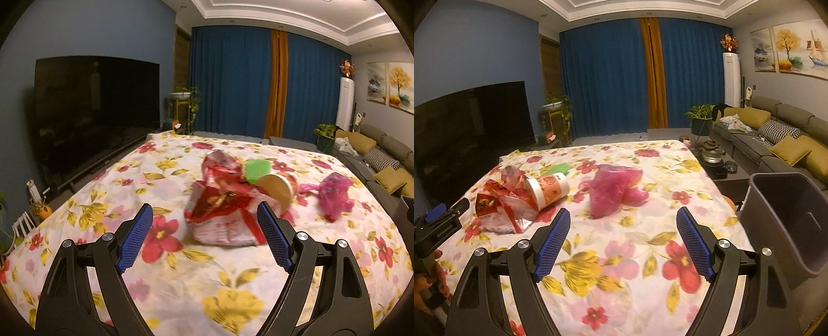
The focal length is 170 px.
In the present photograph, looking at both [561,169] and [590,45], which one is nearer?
[561,169]

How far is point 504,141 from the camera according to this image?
4.400 ft

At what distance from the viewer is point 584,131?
3.344 metres

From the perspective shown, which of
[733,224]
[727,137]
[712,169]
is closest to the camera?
[733,224]

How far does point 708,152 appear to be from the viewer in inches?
36.67

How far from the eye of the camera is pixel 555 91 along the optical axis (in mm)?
2700

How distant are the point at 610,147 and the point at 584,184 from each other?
247mm

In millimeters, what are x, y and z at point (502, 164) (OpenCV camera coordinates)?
(-524, -18, 594)

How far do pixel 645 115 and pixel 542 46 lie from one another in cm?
237.7

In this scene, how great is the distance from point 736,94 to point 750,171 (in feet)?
6.264

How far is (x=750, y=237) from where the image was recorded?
0.197 metres

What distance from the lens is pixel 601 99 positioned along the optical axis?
304.5cm

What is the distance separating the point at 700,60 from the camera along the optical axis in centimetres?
245.8

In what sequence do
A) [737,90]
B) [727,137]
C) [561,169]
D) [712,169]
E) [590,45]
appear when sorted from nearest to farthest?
[561,169], [712,169], [727,137], [737,90], [590,45]

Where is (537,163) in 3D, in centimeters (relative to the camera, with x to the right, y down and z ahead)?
(-30.3, -1.7, 54.5)

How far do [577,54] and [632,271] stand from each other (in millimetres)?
3538

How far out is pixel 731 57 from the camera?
2.039 m

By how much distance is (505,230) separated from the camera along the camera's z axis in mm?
246

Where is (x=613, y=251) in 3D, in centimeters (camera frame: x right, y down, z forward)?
(-1.1, 12.0, 21.7)

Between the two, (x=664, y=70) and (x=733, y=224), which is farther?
(x=664, y=70)

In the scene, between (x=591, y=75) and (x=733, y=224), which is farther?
(x=591, y=75)

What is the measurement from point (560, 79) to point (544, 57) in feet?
2.156

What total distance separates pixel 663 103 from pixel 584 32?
2190 millimetres
